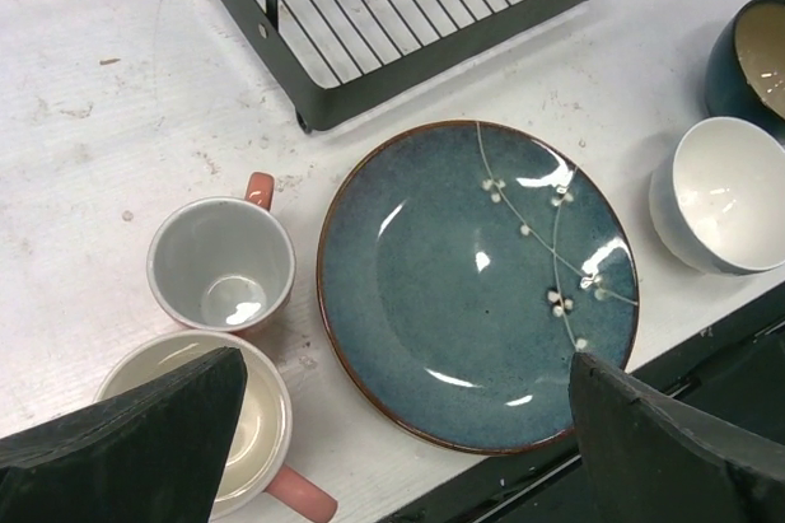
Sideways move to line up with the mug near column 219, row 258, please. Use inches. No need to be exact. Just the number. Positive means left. 5
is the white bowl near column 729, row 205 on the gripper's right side Yes
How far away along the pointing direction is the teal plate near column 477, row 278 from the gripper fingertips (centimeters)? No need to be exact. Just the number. 16
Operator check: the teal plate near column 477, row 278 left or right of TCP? right
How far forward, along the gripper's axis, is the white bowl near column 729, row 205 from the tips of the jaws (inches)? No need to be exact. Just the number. 10
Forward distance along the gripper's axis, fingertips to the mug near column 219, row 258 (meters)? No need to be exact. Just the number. 0.14
